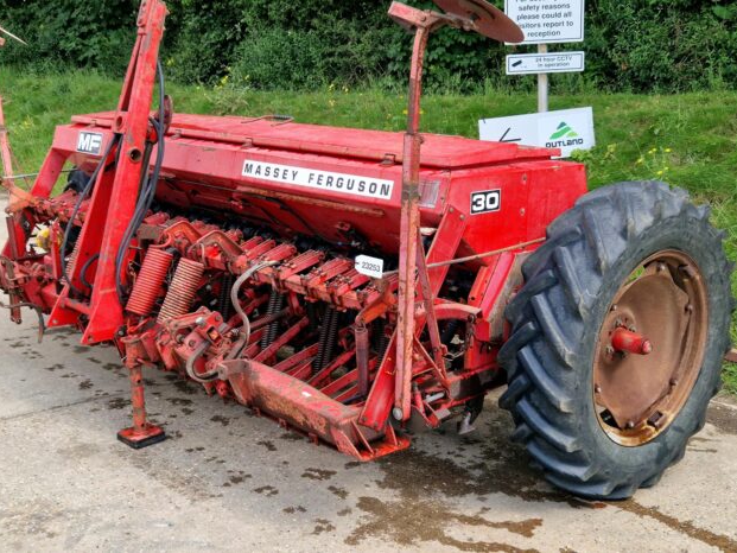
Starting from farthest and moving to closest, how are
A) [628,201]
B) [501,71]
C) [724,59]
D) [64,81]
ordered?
[64,81] → [501,71] → [724,59] → [628,201]

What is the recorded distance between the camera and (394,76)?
1223cm

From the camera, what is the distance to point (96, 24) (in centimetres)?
1670

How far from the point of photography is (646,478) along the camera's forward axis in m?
3.67

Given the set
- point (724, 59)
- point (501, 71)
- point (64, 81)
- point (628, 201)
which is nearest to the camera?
point (628, 201)

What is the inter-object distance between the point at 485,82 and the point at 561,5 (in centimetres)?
348

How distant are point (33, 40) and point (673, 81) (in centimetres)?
1243

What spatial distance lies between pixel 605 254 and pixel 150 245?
212 cm

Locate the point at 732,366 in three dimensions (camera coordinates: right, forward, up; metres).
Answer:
(1.99, 5.10, -0.49)

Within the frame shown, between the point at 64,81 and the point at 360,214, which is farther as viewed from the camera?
the point at 64,81

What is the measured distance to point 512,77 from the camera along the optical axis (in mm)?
10901

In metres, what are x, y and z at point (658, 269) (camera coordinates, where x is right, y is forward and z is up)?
(1.15, 3.72, 0.03)

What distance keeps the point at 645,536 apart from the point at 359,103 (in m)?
8.22

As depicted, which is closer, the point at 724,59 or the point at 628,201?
the point at 628,201

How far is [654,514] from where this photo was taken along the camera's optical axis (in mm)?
3563

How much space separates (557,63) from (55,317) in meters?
4.51

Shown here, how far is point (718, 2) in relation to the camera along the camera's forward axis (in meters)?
9.33

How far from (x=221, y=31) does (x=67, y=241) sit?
34.9 feet

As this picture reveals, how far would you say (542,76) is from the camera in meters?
7.47

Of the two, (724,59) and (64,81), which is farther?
(64,81)

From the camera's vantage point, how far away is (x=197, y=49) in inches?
579

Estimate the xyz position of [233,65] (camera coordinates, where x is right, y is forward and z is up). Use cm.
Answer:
(-205, 1407, 319)

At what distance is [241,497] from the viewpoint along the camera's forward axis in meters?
3.67
